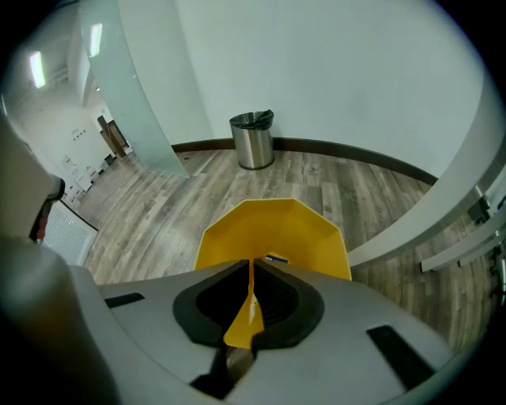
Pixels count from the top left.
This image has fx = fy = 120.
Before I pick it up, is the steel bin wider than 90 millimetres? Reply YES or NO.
YES
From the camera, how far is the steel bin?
about 595 millimetres
